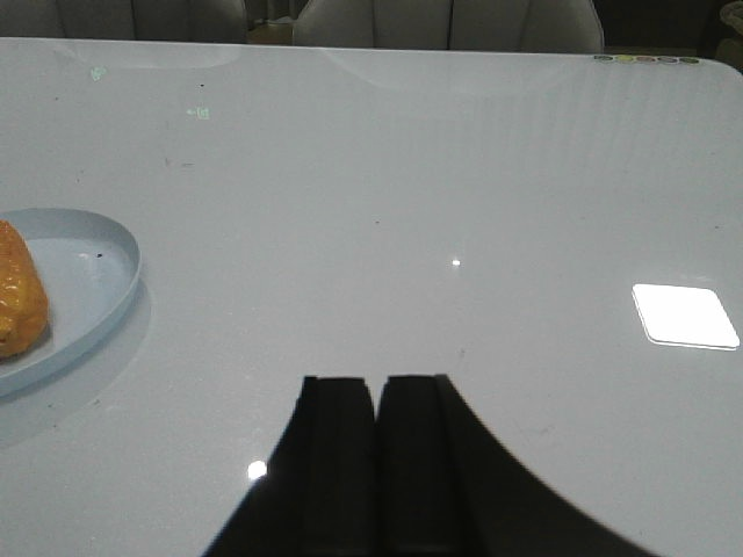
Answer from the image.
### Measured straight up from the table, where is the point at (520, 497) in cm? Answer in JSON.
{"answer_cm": 16.8}

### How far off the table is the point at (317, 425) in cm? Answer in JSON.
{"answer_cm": 16.1}

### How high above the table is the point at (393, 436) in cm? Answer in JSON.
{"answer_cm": 16.0}

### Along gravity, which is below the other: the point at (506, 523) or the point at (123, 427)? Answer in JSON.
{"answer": "point at (123, 427)"}

